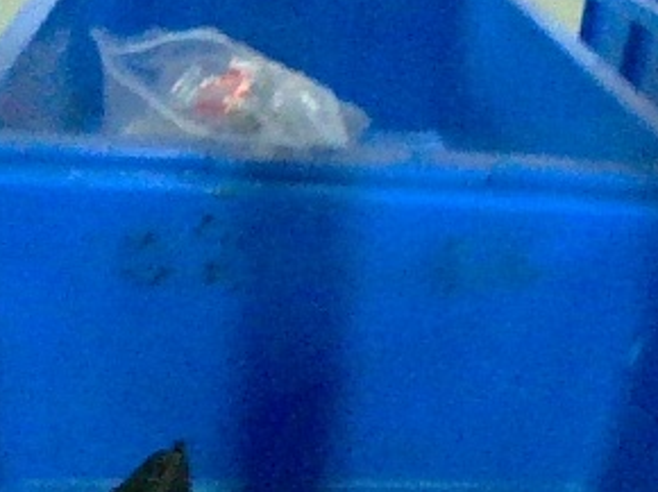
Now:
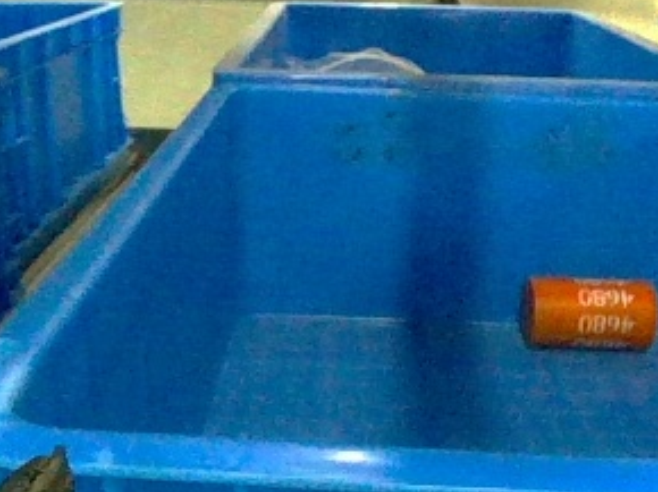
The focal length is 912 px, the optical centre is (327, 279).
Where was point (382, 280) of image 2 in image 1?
[205, 435]
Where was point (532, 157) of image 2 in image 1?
[420, 279]
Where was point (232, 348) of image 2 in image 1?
out of view
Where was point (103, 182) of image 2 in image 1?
out of view
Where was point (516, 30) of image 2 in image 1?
out of view
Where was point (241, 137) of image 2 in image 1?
out of view
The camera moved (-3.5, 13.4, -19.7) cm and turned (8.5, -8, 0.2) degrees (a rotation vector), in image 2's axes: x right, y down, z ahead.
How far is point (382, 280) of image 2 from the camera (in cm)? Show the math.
Same point in image 1: (205, 435)
Lens distortion: small
With the camera's turn undone = (205, 435) rotated by (-8.5, 8, -0.2) degrees = (332, 577)
Disparity in y = 577 - 280 = 297 px
Pixels from centre = 577 - 279 = 298 px
Depth = (focal length · move down - pixels from centre · move ahead) / disparity = (912 · 13.4 - 298 · (-19.7)) / 297 = (12220.8 - (-5870.6)) / 297 = 18091.4 / 297 = 60.9 cm
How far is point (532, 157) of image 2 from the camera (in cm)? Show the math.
Same point in image 1: (420, 279)
Lens distortion: small
With the camera's turn undone = (420, 279) rotated by (-8.5, 8, -0.2) degrees = (554, 417)
Disparity in y = 417 - 157 = 260 px
Pixels from centre = 417 - 279 = 138 px
Depth = (focal length · move down - pixels from centre · move ahead) / disparity = (912 · 13.4 - 138 · (-19.7)) / 260 = (12220.8 - (-2718.6)) / 260 = 14939.4 / 260 = 57.5 cm
